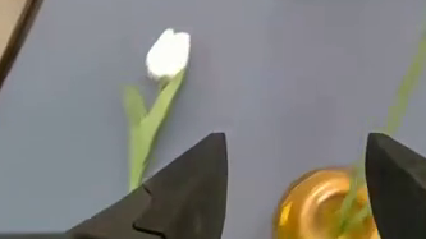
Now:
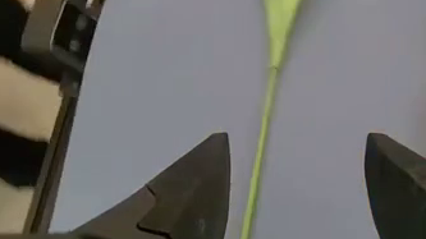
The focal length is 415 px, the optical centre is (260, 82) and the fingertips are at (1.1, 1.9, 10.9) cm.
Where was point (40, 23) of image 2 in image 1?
out of view
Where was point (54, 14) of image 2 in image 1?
out of view
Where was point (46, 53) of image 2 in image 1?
out of view
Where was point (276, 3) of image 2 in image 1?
[138, 131]
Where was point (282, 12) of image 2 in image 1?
[142, 139]
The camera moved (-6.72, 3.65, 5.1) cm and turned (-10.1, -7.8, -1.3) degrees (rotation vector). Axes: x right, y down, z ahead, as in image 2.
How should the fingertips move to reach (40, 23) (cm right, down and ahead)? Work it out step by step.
Match in image 1: out of view, so can't triangulate
Estimated depth: about 29.1 cm
Right of the camera: about -15.6 cm
Down from the camera: about -4.2 cm
From the fingertips = (right, down, depth) - fingertips = (-15.6, -4.2, 29.1) - (1.1, 1.9, 10.9) = (-16.7, -6.1, 18.2) cm
If I closed now, would that point be between the fingertips? no
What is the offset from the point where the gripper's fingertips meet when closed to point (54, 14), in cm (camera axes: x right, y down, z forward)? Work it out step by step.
Match in image 1: out of view, so can't triangulate
Estimated depth: about 29.1 cm
Right of the camera: about -14.6 cm
Down from the camera: about -4.8 cm
From the fingertips = (right, down, depth) - fingertips = (-14.6, -4.8, 29.1) - (1.1, 1.9, 10.9) = (-15.7, -6.7, 18.2) cm
If I closed now, would that point be between the fingertips? no
